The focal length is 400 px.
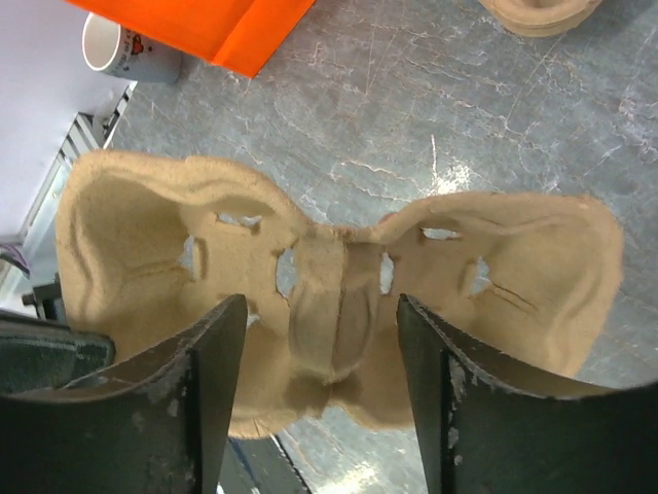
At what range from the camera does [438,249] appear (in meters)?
0.168

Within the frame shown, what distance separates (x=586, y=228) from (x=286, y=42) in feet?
1.200

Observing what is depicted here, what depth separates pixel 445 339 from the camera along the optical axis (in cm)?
9.8

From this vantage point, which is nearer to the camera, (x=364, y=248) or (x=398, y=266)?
(x=364, y=248)

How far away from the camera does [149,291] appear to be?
0.171 metres

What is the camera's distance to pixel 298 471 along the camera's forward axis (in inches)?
17.02

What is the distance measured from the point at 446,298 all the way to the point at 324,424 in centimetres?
28.9

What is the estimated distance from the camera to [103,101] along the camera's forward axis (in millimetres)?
599

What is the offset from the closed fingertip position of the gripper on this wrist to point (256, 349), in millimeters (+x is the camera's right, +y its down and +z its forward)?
(-28, 22, 20)

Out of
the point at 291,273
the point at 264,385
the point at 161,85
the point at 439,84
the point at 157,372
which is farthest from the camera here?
the point at 161,85

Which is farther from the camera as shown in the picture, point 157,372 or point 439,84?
point 439,84

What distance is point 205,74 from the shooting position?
46.8 centimetres

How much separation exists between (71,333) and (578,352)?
0.191m

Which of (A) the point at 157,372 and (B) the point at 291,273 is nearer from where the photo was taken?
(A) the point at 157,372

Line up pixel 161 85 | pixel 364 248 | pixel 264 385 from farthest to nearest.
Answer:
pixel 161 85
pixel 264 385
pixel 364 248

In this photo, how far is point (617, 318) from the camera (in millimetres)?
283

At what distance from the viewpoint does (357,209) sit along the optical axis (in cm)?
38.0

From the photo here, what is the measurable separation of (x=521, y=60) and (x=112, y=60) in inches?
15.31

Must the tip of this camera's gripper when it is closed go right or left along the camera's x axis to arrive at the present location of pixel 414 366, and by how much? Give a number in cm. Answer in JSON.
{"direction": "right", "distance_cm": 2.8}

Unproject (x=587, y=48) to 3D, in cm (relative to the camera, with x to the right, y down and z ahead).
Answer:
(18.5, -14.1, 28.3)

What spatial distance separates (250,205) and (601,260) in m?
0.121

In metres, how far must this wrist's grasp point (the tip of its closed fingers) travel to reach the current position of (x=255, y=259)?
0.040

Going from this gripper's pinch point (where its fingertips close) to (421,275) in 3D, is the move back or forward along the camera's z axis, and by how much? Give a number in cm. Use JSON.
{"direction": "forward", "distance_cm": 2.4}

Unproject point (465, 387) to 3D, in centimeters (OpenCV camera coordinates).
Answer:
(2.6, 2.7, 7.7)

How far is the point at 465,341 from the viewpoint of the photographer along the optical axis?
0.098 meters

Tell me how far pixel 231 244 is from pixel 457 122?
9.35 inches

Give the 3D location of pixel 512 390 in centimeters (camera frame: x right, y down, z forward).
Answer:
(2.9, 2.2, 6.3)
